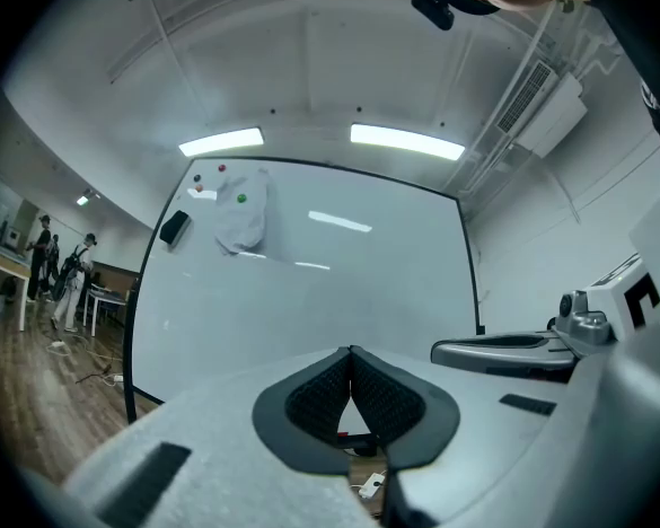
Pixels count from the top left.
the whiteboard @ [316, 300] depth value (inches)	18.1
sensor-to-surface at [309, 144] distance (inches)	81.5
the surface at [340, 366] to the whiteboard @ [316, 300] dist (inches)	14.6
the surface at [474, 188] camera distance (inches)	75.9
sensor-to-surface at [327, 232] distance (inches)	20.7
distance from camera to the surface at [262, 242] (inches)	19.5
